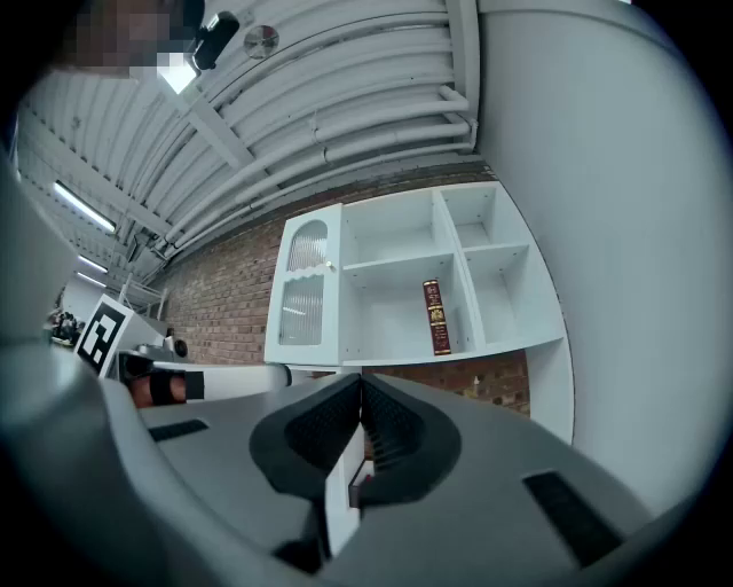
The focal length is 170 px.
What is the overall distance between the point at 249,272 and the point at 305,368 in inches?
43.81

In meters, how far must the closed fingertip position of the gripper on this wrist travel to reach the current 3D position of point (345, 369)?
0.45

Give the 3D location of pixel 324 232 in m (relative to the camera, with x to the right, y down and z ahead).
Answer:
(-0.172, -0.243, 0.684)

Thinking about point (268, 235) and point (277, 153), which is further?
point (268, 235)

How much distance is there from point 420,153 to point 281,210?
1268mm

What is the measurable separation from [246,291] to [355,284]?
0.96m

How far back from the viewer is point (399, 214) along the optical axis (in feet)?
2.51

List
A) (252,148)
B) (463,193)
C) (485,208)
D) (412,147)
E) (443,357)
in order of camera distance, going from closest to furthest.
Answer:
(443,357), (463,193), (485,208), (412,147), (252,148)

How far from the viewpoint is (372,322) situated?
0.76m

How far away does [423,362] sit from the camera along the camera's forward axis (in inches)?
17.25

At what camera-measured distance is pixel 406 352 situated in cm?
68.0

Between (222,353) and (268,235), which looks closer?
(222,353)

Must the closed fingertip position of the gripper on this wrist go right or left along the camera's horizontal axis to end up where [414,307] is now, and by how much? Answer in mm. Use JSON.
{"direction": "right", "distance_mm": 213}

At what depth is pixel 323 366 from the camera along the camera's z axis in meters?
0.50

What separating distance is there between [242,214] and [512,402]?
2490 millimetres

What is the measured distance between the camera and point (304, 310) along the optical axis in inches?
22.91

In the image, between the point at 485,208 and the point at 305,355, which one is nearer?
the point at 305,355

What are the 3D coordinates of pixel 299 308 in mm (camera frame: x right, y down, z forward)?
(-237, 64, 589)

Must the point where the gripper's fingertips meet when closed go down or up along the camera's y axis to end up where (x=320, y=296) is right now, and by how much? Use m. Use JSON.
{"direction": "up", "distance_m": 0.035}

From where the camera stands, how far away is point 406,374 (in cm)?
70.4

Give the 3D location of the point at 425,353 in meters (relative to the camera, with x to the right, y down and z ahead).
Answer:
(0.239, 0.254, 0.658)

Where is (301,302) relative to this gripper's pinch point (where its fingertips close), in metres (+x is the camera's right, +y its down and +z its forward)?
(-0.224, -0.013, 0.489)

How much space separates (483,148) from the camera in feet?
3.19

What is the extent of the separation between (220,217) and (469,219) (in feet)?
7.39

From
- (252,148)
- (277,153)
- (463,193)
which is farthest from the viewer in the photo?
(252,148)

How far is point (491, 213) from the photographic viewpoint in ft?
2.19

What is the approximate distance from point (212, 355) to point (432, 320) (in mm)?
1600
